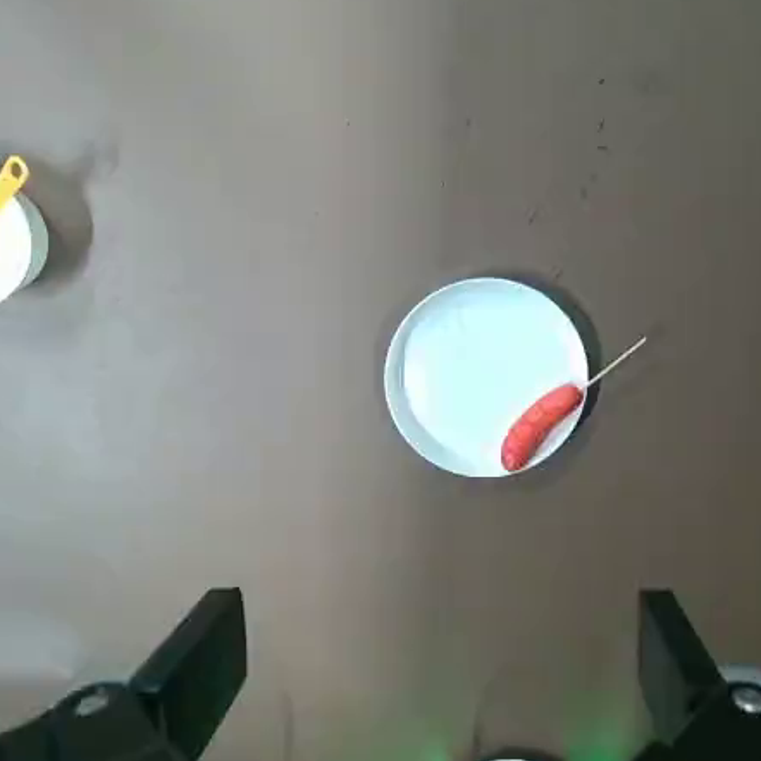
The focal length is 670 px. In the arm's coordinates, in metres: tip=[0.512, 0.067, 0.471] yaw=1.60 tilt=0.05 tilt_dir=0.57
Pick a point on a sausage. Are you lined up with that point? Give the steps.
Sausage: pixel (558, 403)
Spot straight below the gripper: (461, 342)
Error right in the picture: about 0.086 m
Error up in the picture: about -0.053 m
Picture right, in the arm's axes = (cos(yaw), sin(yaw)) = (cos(1.60), sin(1.60)) = (-0.029, 1.000)
Picture up, in the arm's axes = (-sin(yaw), cos(yaw)) = (-1.000, -0.029)
Move = error right * picture right + error up * picture up = 0.086 * (-0.029, 1.000) + (-0.053) * (-1.000, -0.029) = (0.051, 0.088) m
Goal = tip + move = (0.512, 0.067) + (0.051, 0.088) = (0.563, 0.155) m
Length of the move = sqrt(0.051^2 + 0.088^2) = 0.102 m
Lined up (within 0.02 m)? 0.102 >= 0.02, so no
